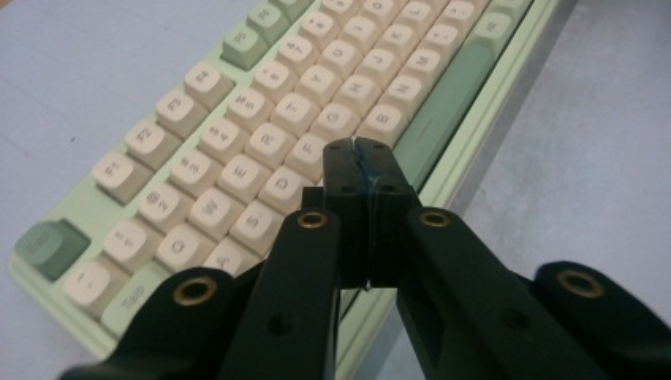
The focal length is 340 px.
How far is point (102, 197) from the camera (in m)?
0.15
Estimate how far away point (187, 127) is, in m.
0.15
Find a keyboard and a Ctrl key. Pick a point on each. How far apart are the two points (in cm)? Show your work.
Keyboard: pixel (398, 72), depth ~ 16.3 cm
Ctrl key: pixel (53, 244), depth ~ 13.1 cm
Offset across the image ~ 15.9 cm
Depth offset = 16.3 - 13.1 = 3.2 cm
Straight-line distance = sqrt(offset across the image**2 + depth offset**2) = sqrt(15.9**2 + 3.2**2) = 16.2 cm
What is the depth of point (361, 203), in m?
0.09
